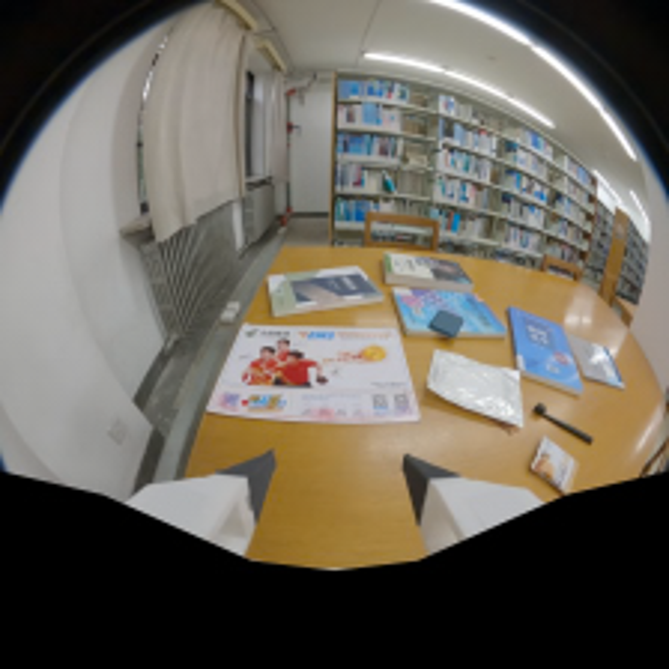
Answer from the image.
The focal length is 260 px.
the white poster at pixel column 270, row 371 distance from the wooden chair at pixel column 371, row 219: 38.3 inches
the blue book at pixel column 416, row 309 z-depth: 22.4 inches
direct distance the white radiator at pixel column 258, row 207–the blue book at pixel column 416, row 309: 120.4 inches
